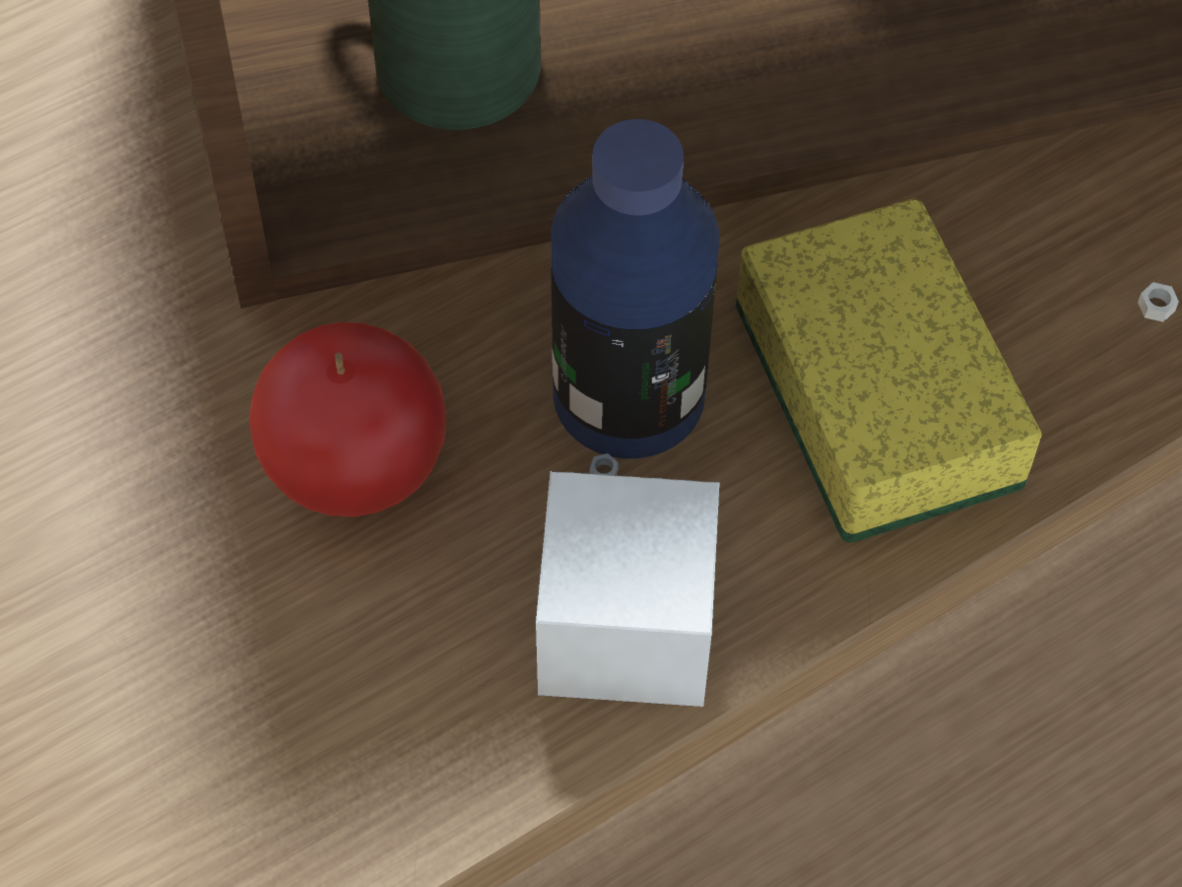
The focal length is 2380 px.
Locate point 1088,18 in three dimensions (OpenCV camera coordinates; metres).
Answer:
(0.207, -0.177, 0.991)

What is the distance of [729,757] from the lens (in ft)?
5.245

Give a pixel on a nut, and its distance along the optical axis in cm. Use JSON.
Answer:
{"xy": [1162, 295], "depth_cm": 93.4}

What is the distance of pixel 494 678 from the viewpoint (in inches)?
33.53

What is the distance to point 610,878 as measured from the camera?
1.555m

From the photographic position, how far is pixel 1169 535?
5.535 feet

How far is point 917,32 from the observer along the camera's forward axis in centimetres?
98.7

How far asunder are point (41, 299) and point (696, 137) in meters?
0.267

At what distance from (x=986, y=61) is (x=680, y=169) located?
24.7cm

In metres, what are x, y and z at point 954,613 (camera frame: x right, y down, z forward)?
(0.253, 0.118, 1.655)

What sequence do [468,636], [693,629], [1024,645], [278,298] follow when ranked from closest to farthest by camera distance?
1. [693,629]
2. [468,636]
3. [278,298]
4. [1024,645]

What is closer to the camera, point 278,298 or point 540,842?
point 540,842

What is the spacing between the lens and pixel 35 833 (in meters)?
0.821

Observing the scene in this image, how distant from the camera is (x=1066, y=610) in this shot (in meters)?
1.656

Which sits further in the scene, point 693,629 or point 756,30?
point 756,30

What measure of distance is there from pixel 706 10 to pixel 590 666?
31.1cm

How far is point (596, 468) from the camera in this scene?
896 millimetres

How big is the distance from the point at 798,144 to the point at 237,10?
0.240 meters
